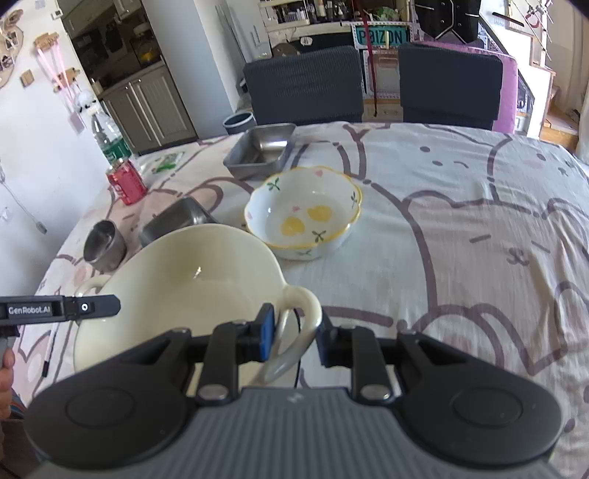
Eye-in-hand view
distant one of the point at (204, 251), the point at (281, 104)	The point at (281, 104)
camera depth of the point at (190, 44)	1532 mm
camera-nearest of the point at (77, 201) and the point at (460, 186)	The point at (460, 186)
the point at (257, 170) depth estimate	429 mm
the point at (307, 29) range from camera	1456 mm
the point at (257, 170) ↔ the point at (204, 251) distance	257 mm
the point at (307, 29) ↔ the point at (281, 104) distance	1212 mm
